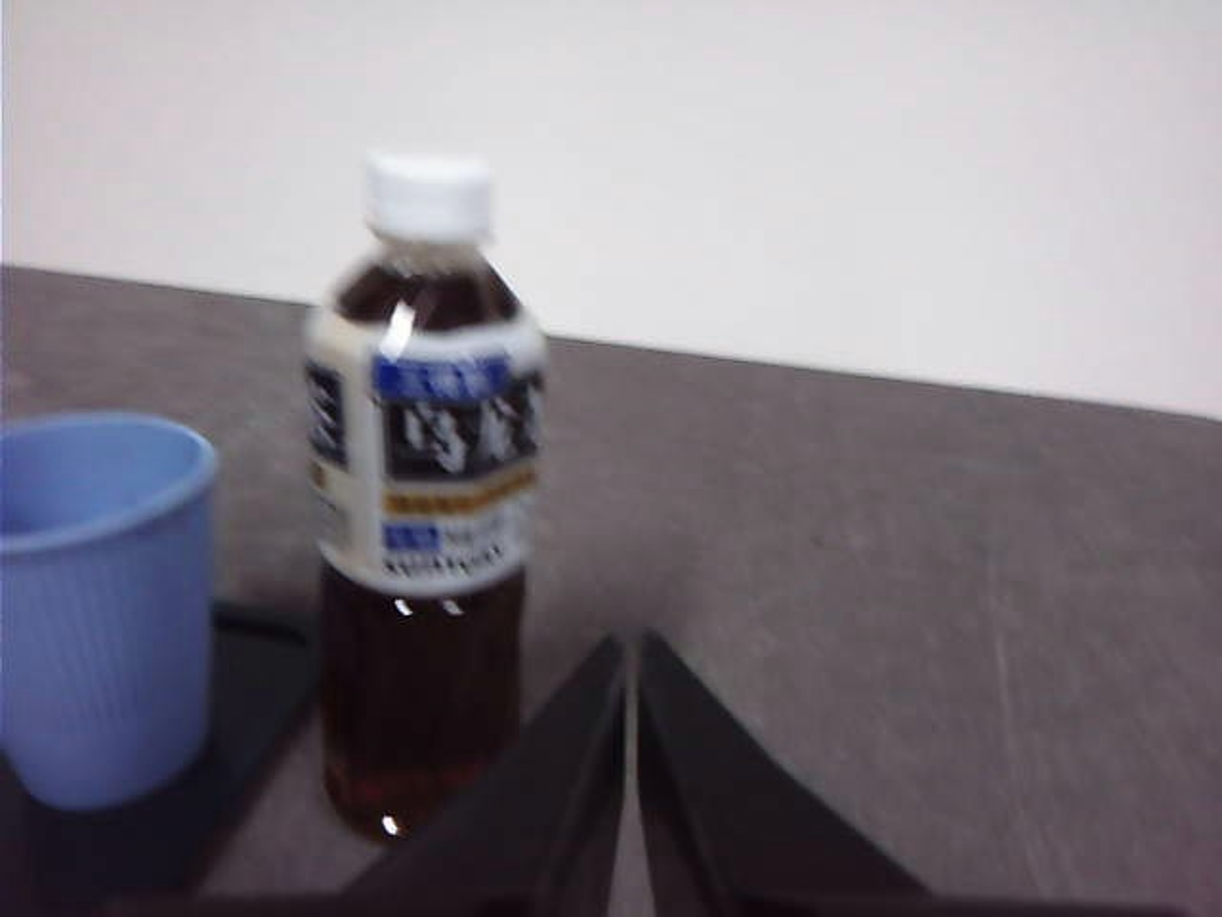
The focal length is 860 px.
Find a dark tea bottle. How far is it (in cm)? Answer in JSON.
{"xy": [424, 497], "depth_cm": 21.6}
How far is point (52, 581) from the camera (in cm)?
22.4
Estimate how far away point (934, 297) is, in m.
0.683
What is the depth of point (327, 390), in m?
0.210
